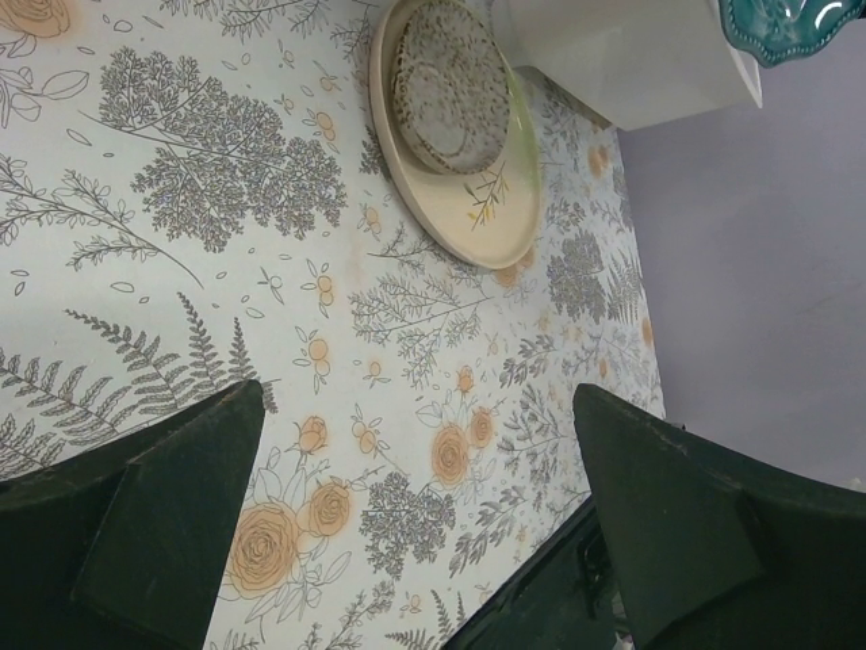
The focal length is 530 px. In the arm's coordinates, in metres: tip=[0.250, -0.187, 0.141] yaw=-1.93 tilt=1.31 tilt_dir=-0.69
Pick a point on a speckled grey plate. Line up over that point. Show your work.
Speckled grey plate: at (449, 81)
Going straight down, the gripper lands at: (192, 419)
Error right in the picture ≈ 0.146 m
Error up in the picture ≈ 0.254 m
Picture right, in the arm's axes = (cos(yaw), sin(yaw)) = (cos(-1.93), sin(-1.93)) = (-0.352, -0.936)
Picture up, in the arm's axes = (-sin(yaw), cos(yaw)) = (0.936, -0.352)
Move = error right × picture right + error up × picture up = 0.146 × (-0.352, -0.936) + 0.254 × (0.936, -0.352) = (0.186, -0.226) m
New position = tip + move = (0.250, -0.187) + (0.186, -0.226) = (0.436, -0.413) m
Length of the move = √(0.186² + (-0.226)²) = 0.293 m
Lined up before moving (within 0.02 m)? 0.293 ≥ 0.02, so no
